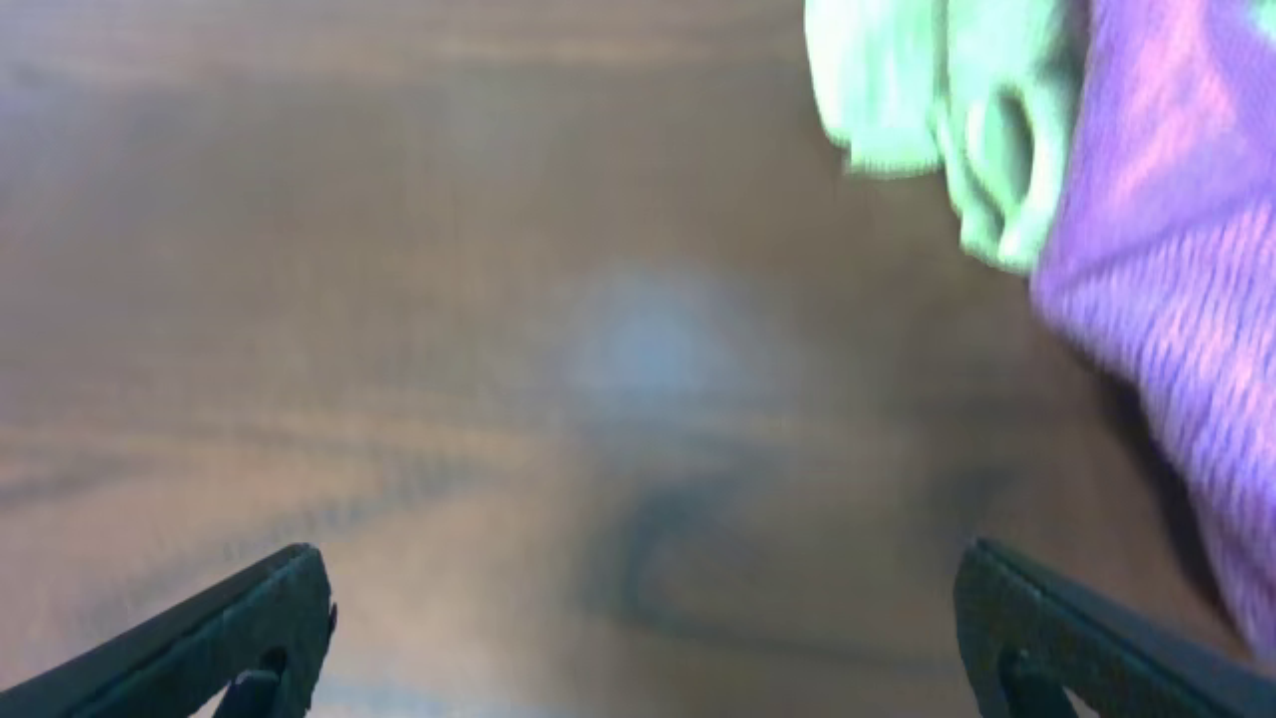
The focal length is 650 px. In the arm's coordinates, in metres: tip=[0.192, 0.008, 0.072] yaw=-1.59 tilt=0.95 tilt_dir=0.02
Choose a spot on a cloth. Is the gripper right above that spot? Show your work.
Cloth: at (1177, 300)
Spot straight below the gripper: (647, 651)
Error right in the image ≈ 0.142 m
Error up in the image ≈ 0.082 m
Image right, in the arm's axes = (cos(yaw), sin(yaw)) = (cos(-1.59), sin(-1.59)) = (-0.019, -1.000)
Image up, in the arm's axes = (-sin(yaw), cos(yaw)) = (1.000, -0.019)
Move = error right × image right + error up × image up = 0.142 × (-0.019, -1.000) + 0.082 × (1.000, -0.019) = (0.079, -0.144) m
Target = tip + move = (0.192, 0.008) + (0.079, -0.144) = (0.271, -0.136) m
Length of the move = √(0.079² + (-0.144)²) = 0.164 m
Lined up (within 0.02 m)? 0.164 ≥ 0.02, so no
